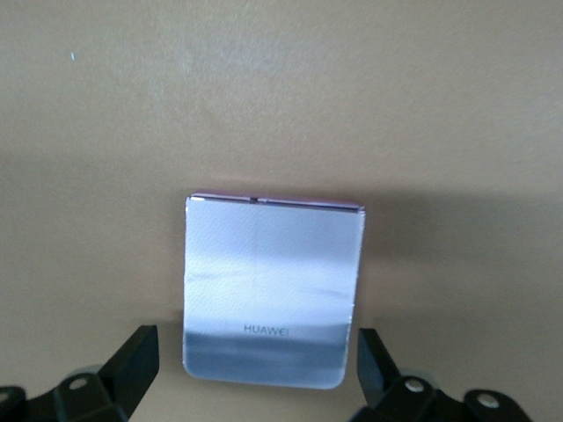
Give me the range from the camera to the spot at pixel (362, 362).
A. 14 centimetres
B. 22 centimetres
A
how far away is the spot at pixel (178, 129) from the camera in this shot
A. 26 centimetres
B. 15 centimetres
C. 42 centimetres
B
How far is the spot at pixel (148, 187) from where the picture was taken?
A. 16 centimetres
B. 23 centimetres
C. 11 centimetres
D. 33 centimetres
A
